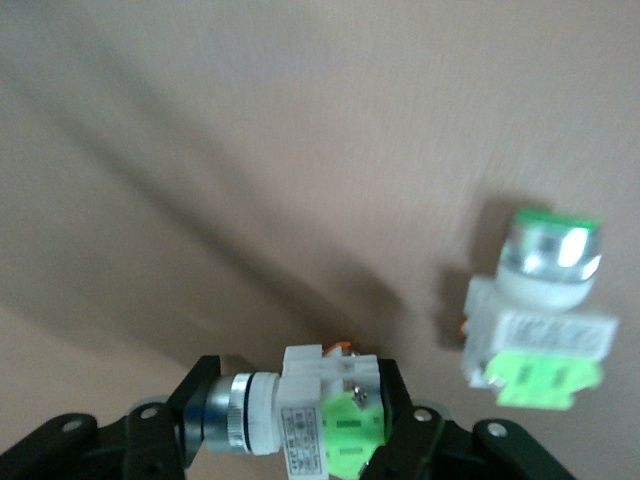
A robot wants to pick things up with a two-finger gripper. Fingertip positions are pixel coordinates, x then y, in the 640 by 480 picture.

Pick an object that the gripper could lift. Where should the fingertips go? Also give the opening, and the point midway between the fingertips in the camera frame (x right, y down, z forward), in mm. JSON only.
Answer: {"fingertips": [[442, 292], [607, 301]], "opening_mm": 59, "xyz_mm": [73, 19, 140]}

